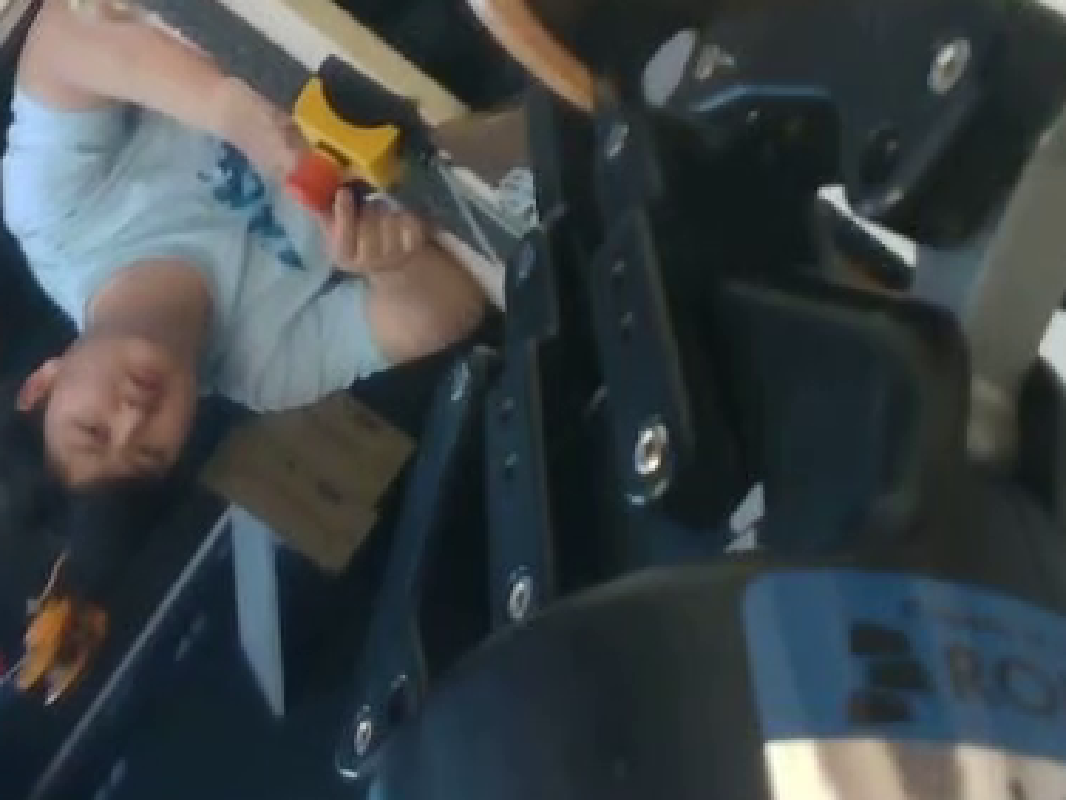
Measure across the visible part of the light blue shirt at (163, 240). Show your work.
Real size ≈ 43.9 cm
Edge pixels: (4, 164), (375, 342)
Size in pixels = √((375 - 4)² + (342 - 164)²) = 411 px
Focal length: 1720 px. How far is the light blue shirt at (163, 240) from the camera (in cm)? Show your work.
Depth = focal length × real size / size in pixels = 1720 × 43.9 / 411 = 183.7 cm
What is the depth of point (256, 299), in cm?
191.3
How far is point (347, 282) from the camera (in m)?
1.88
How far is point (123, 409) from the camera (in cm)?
171.8
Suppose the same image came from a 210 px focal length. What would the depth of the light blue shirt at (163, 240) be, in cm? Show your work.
Depth = focal length × real size / size in pixels = 210 × 43.9 / 411 = 22.4 cm
